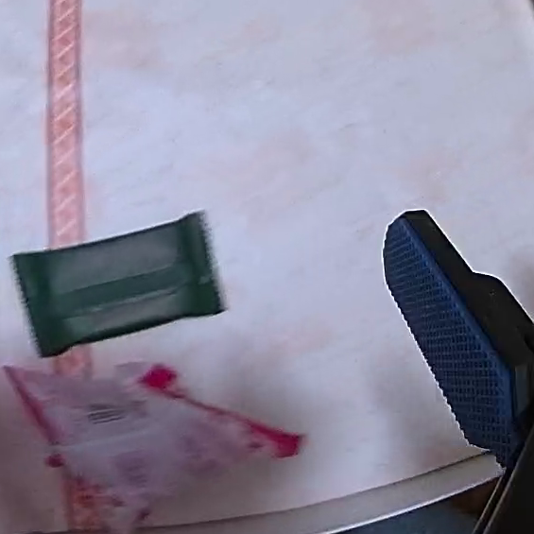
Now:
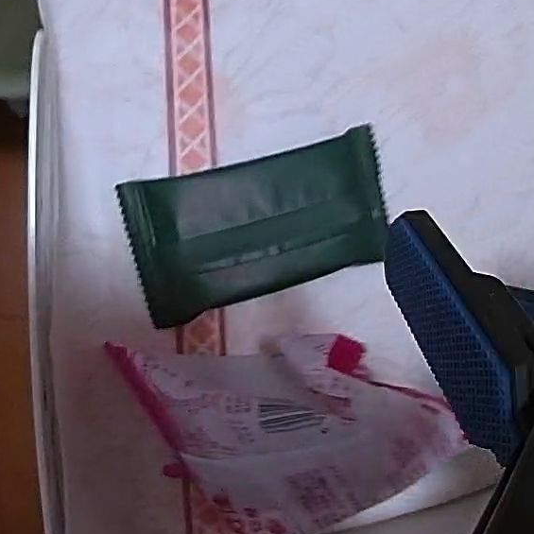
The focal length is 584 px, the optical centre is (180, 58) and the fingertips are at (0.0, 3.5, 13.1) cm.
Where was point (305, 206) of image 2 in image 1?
[148, 272]
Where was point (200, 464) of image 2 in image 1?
[75, 459]
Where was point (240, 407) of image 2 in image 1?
[101, 417]
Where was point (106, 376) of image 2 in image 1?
[4, 390]
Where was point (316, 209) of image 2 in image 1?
[156, 274]
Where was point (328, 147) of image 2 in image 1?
[167, 229]
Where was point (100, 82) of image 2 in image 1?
out of view
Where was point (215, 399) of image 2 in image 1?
[83, 410]
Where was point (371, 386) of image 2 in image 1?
[187, 404]
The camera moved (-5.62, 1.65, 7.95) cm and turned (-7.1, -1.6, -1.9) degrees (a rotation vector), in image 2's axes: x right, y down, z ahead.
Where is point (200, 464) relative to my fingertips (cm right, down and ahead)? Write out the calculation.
In image 1: (75, 459)
Lens distortion: too large to triangulate
Depth ~ 14.1 cm
Right of the camera ~ 0.6 cm
Down from the camera ~ 12.0 cm
Offset = (right, down, depth) - fingertips = (0.6, 12.0, 14.1) - (0.0, 3.5, 13.1) = (0.6, 8.5, 1.0) cm
Between the fingers? no
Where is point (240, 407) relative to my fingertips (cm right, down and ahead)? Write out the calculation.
In image 1: (101, 417)
Lens distortion: too large to triangulate
Depth ~ 14.0 cm
Right of the camera ~ 1.7 cm
Down from the camera ~ 9.7 cm
Offset = (right, down, depth) - fingertips = (1.7, 9.7, 14.0) - (0.0, 3.5, 13.1) = (1.7, 6.2, 0.9) cm
Between the fingers? no
